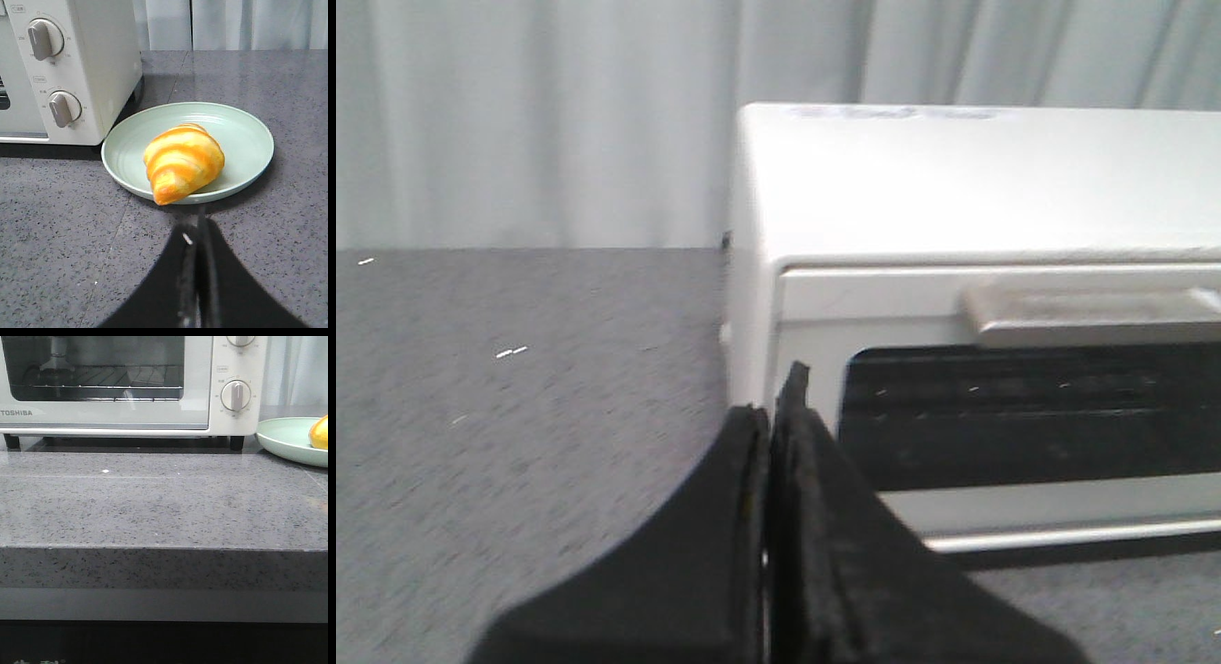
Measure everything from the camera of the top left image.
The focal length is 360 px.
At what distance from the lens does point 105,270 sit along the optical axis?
0.31m

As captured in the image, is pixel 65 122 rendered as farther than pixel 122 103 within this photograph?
No

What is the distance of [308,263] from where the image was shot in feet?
0.96

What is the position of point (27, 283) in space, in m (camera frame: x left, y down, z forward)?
(0.111, 0.098, 0.307)

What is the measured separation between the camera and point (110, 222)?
35.6 centimetres

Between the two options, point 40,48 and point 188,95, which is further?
point 188,95

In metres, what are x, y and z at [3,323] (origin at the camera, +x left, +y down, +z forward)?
(0.119, 0.118, 0.281)

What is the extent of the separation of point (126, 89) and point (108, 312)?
301mm

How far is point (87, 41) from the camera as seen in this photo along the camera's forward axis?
0.36 metres

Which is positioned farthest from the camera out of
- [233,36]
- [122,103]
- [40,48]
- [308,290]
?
[233,36]

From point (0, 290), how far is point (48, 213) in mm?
88

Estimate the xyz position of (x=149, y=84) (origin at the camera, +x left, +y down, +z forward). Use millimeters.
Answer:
(25, -138, 619)

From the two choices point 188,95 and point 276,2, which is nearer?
point 188,95

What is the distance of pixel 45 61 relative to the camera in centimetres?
36.4

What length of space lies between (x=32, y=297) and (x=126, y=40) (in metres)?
0.34

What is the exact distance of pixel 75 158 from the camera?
17.65 inches

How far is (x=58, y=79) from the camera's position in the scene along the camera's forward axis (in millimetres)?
373

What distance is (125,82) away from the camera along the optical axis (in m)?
0.49

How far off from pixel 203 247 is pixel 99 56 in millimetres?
343

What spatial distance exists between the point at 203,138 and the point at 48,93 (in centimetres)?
17.2

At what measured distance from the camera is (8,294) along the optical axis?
0.985 feet

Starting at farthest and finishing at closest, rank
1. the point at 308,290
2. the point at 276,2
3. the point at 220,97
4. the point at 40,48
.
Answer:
the point at 276,2, the point at 220,97, the point at 40,48, the point at 308,290
